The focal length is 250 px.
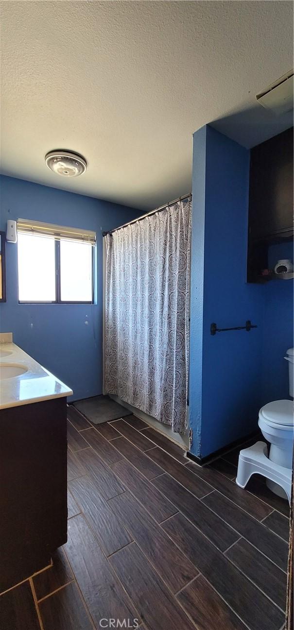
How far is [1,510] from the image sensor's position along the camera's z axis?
1004mm

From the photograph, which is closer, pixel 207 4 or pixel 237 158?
pixel 207 4

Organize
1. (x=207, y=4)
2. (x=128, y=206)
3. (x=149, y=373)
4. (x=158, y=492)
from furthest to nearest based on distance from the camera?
(x=128, y=206) → (x=149, y=373) → (x=158, y=492) → (x=207, y=4)

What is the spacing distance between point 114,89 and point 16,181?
1.51 m

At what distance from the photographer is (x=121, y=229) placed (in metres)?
2.72

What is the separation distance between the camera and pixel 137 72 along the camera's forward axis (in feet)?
4.23

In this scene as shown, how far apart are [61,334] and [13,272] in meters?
0.81

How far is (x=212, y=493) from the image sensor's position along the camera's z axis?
155cm

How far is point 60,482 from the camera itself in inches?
45.5

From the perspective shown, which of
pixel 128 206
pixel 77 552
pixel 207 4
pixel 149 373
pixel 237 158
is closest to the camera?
pixel 207 4

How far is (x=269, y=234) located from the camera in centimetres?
194

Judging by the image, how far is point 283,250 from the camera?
2.10 metres

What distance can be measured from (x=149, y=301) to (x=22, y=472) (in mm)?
1641

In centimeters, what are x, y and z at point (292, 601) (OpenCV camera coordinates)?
(33, 65, 56)

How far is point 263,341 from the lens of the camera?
2.29 m

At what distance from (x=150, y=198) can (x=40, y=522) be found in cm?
303

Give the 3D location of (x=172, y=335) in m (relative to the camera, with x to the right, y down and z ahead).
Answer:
(0.22, 0.18, 2.11)

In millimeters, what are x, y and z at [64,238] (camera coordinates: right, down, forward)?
(-917, -852, 2740)

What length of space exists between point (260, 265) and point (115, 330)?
166cm

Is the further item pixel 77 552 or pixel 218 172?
pixel 218 172

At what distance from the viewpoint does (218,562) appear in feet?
3.73

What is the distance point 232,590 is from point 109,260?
9.13 feet
